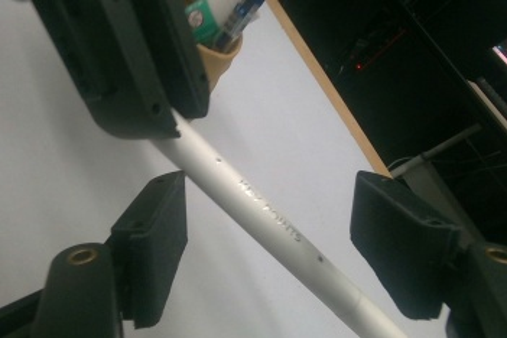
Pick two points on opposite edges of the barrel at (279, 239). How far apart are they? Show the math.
Physical size ≈ 1.1 cm
Edges: (268, 251), (293, 226)
Size in pixels = √((293 − 268)² + (251 − 226)²) = 35 px
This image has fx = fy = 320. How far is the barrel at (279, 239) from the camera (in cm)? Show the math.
Depth = focal length × physical size ÷ size in pixels = 320 × 1.1 ÷ 35 = 10.1 cm
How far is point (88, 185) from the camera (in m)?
0.176
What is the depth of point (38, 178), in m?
0.162
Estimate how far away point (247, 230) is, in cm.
10.2
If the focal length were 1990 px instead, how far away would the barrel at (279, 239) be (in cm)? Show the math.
Depth = focal length × physical size ÷ size in pixels = 1990 × 1.1 ÷ 35 = 62.5 cm
